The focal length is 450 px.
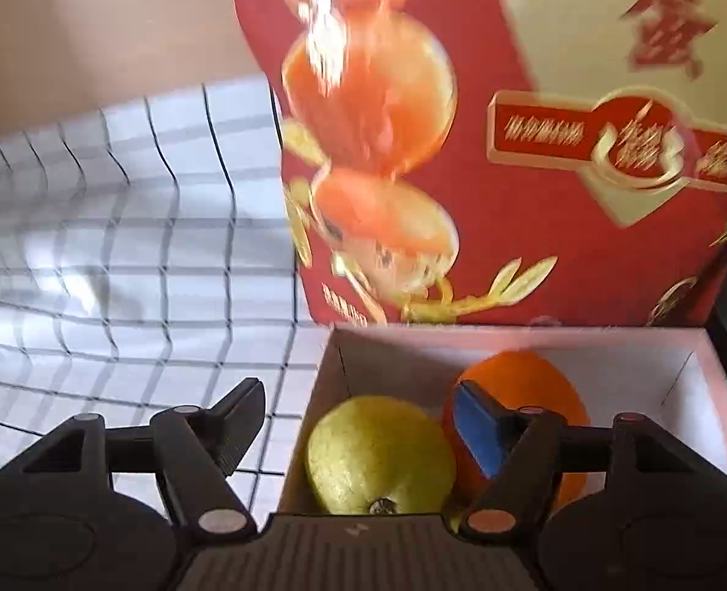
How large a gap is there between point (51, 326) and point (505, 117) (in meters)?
0.346

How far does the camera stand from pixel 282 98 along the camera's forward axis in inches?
8.38

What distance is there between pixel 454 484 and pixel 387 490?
3.6cm

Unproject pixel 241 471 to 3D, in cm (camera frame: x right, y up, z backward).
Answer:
(-6.9, -10.0, -23.9)

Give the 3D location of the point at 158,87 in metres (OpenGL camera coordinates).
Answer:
(-0.144, 0.145, -0.273)

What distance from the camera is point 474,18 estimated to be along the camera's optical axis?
0.139 m

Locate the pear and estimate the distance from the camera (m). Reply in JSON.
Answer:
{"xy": [380, 458], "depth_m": 0.155}

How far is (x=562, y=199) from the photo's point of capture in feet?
0.553

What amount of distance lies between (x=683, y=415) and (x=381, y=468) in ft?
0.577

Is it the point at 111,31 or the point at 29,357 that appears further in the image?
the point at 29,357

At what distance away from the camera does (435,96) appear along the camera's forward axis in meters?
0.162

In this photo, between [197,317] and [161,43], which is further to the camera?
[197,317]

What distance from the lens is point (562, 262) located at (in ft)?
0.606

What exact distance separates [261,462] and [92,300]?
177mm

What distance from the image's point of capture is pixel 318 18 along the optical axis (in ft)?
0.532

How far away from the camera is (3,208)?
0.322 meters

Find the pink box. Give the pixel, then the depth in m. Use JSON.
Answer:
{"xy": [720, 418], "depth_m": 0.162}

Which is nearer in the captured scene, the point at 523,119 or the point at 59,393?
the point at 523,119

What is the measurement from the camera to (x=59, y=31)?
24.2 cm
